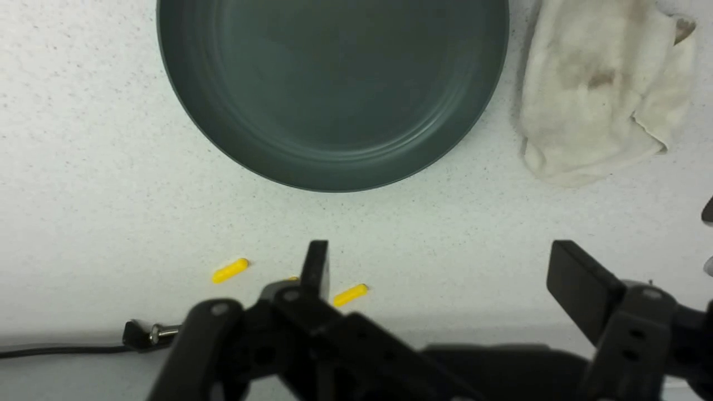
From where the picture was taken, the rumpled towel seen at (596, 94) is about 14.3 inches away.
Seen from the camera, of the spot at (680, 27) and the spot at (538, 193) the further one is the spot at (538, 193).
The spot at (435, 312) is at a depth of 23.9 inches.
From where the picture was taken, the spot at (569, 64) is about 13.5 inches away.
The z-distance from the camera to the spot at (40, 71) is 13.3 inches.
The direct distance between the spot at (435, 312) and the rumpled towel seen at (596, 94) works out to 14.5 inches.
The spot at (589, 57) has a depth from the camera of 13.4 inches.
The Euclidean distance from the spot at (569, 64) to the spot at (589, 57) measures 0.6 inches.
